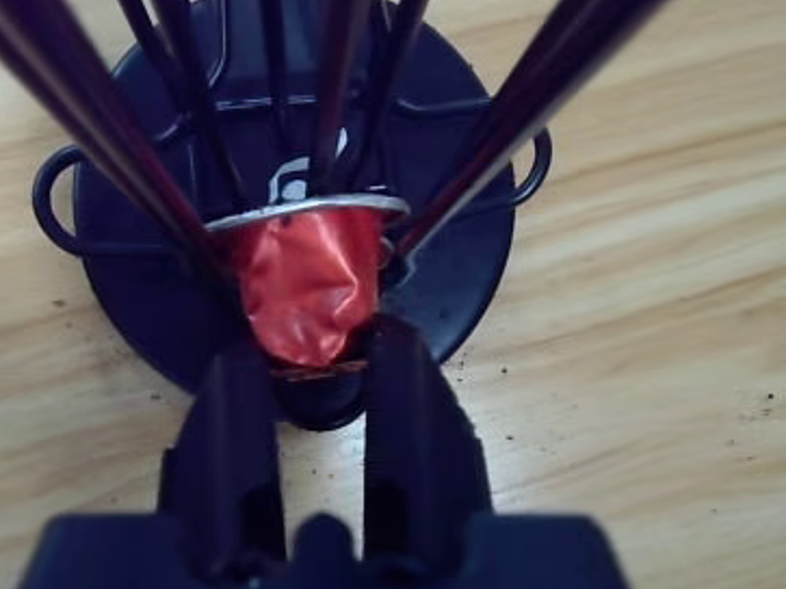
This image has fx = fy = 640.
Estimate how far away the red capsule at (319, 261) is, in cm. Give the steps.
Actual size: about 2.8 cm
Edges: (302, 202), (346, 352)
Size in the image = sqrt((346 - 302)^2 + (352 - 202)^2) = 156 px
Distance from the camera = focal length * actual size / size in the image = 640 * 2.8 / 156 = 11.5 cm
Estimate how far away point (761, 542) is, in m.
0.17
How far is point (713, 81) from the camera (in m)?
0.17
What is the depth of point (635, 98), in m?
0.17
